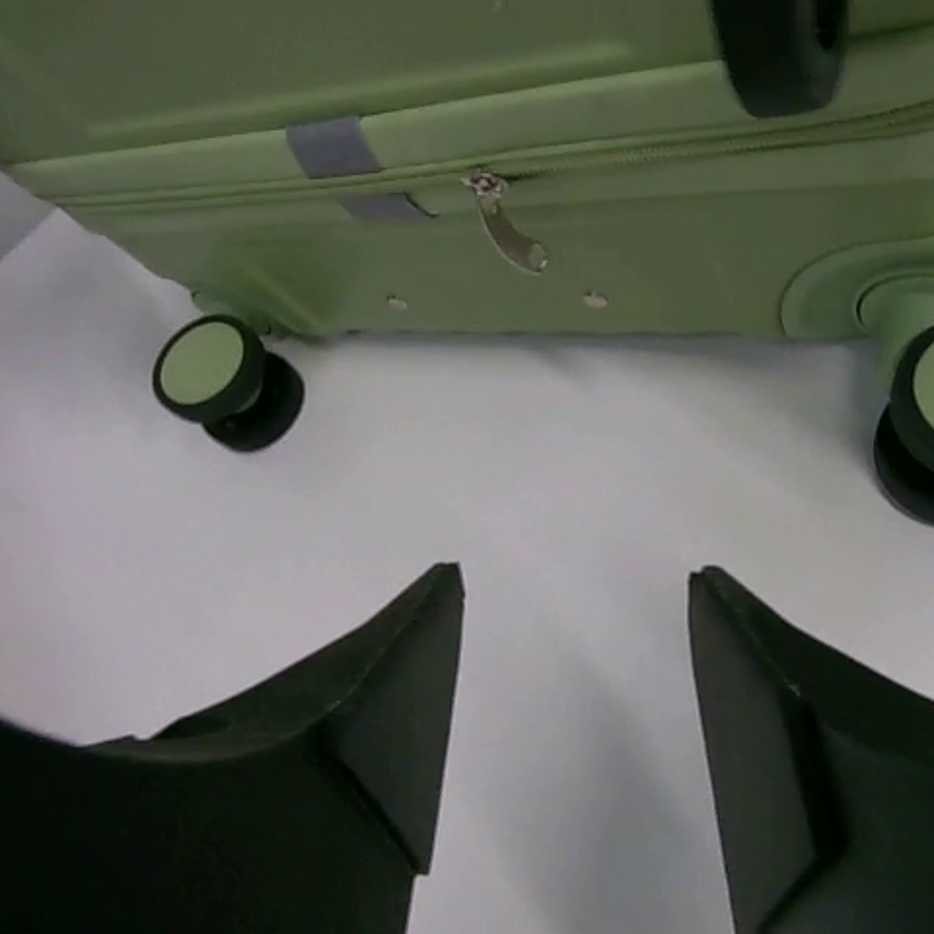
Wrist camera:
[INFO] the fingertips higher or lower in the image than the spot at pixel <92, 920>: higher
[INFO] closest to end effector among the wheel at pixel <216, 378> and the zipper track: the zipper track
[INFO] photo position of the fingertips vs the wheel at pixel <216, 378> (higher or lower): lower
